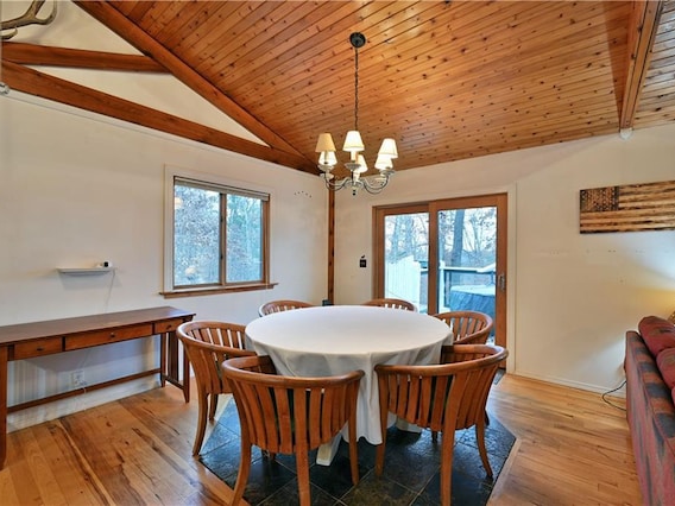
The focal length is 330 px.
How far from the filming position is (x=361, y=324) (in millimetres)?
2321

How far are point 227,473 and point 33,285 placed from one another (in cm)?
206

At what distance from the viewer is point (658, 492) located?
1121 millimetres

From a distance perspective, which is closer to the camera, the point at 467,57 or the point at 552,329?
the point at 467,57

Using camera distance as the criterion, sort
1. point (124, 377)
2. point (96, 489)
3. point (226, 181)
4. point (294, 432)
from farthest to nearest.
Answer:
point (226, 181), point (124, 377), point (96, 489), point (294, 432)

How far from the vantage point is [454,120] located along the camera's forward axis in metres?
3.23

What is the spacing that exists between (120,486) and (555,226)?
3.97 meters

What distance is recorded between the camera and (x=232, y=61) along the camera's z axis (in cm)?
322

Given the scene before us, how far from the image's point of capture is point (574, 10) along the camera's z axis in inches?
80.0

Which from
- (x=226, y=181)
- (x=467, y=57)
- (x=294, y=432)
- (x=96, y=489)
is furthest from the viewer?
(x=226, y=181)

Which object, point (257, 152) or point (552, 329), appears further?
point (257, 152)

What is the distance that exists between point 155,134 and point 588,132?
408 cm

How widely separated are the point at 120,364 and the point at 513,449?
10.7 ft

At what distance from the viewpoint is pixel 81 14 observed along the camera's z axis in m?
2.93

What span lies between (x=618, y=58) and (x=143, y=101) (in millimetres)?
3913

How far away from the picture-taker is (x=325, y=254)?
4996 mm

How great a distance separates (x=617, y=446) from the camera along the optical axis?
2.12 m

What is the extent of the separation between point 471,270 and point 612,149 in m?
1.74

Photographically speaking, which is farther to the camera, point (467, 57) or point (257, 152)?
point (257, 152)

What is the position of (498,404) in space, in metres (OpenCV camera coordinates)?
(1.40, 1.31, 2.77)

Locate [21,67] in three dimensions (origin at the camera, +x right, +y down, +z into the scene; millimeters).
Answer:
(-2339, -1383, 2534)

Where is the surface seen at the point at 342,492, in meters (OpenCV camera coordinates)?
(0.03, 1.30, 1.78)

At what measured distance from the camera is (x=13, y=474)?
1990 mm
